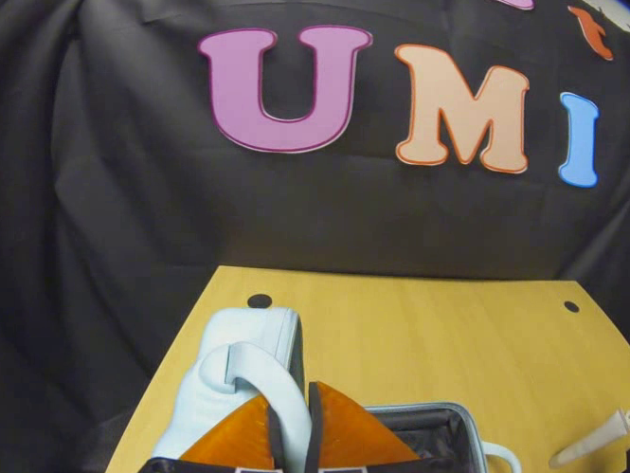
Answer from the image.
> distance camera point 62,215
Roughly 559 mm.
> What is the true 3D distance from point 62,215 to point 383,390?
Just about 831 mm.
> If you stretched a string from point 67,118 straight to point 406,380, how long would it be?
Best guess: 947 mm.
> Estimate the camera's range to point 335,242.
Roughly 688 mm from the viewpoint.
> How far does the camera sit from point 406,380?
Its depth is about 441 mm.
